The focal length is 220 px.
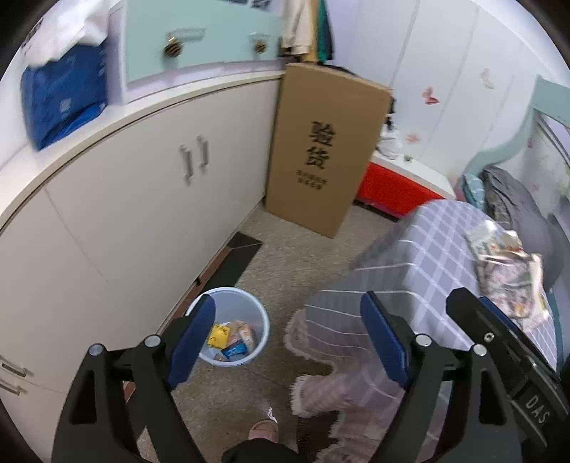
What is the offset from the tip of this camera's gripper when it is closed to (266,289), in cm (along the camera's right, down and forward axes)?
(-9.0, 19.5, 82.7)

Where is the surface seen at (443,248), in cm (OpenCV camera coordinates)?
(23.2, 1.6, 26.4)

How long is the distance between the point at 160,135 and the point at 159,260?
36.3cm

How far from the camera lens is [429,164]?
1.310m

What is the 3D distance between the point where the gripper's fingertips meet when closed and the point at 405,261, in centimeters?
18.9

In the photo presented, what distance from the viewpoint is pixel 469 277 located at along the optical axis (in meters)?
0.235

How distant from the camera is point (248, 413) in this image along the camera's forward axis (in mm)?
598

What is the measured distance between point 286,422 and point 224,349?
1.218ft

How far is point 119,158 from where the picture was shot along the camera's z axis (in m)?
0.313

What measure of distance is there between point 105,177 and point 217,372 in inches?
29.05

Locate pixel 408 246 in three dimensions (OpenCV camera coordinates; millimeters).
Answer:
(161, 12, 259)

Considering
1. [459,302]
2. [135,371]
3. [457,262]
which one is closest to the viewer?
[135,371]

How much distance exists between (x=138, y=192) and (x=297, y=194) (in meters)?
0.813

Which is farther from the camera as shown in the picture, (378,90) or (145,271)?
(378,90)

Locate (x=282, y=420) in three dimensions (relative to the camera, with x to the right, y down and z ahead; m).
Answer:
(-0.017, 0.671, 0.597)

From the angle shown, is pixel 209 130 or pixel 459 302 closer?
pixel 459 302

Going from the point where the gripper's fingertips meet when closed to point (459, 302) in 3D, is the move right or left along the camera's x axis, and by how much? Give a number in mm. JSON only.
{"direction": "right", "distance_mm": 96}

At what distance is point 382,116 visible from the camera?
0.687m

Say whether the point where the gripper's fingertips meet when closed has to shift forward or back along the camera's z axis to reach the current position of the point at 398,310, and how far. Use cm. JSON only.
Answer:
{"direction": "forward", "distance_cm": 8.4}

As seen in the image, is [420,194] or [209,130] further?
[420,194]

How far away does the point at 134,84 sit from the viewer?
32.3 cm

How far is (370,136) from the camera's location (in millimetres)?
768

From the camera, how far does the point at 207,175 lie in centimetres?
64.7

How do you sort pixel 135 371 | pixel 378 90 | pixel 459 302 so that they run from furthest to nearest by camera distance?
pixel 378 90 → pixel 459 302 → pixel 135 371

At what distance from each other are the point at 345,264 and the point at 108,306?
1.053 meters

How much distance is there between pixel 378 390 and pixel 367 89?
2.844ft

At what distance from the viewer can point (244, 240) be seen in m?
1.116
